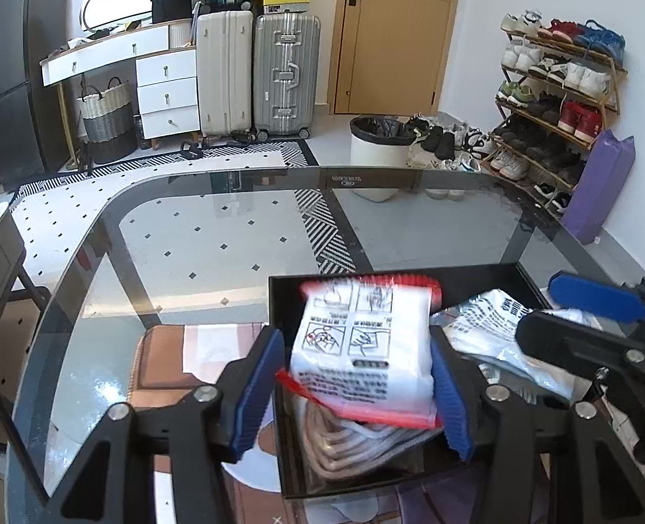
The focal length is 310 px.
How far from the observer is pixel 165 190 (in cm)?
39.8

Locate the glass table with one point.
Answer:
[232,238]

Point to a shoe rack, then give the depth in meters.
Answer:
(554,85), 0.959 meters

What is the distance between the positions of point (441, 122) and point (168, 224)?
2.232 meters

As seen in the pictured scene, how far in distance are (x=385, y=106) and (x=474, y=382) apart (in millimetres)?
2488

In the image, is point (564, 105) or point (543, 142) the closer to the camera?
point (564, 105)

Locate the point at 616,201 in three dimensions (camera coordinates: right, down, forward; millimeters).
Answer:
(1372, -277, 967)

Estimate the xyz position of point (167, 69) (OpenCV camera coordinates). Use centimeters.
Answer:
(-84.2, -98.7, 126.9)

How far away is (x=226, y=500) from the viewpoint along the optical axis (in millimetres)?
49

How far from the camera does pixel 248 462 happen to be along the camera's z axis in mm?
158

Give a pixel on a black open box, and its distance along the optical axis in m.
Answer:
(304, 289), 0.131 m

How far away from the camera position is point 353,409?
102 mm

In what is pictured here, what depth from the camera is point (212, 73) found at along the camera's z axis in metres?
1.343

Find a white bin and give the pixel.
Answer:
(380, 151)

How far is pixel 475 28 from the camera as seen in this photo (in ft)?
5.154

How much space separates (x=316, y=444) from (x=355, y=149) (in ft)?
3.704

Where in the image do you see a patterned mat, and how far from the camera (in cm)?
[176, 360], 20.7 cm

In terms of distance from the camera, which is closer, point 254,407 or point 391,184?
point 254,407

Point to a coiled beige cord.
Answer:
(350, 443)

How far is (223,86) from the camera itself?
4.631ft

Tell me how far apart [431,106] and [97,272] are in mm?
2625

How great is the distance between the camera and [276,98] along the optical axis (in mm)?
1515
